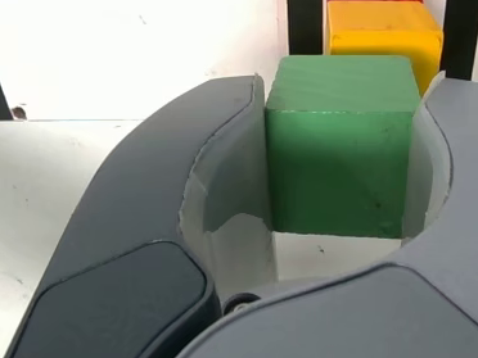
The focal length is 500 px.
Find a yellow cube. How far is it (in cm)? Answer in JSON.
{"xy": [362, 27], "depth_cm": 18.3}
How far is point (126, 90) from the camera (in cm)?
28.8
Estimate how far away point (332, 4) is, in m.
0.208
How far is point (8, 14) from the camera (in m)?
0.270
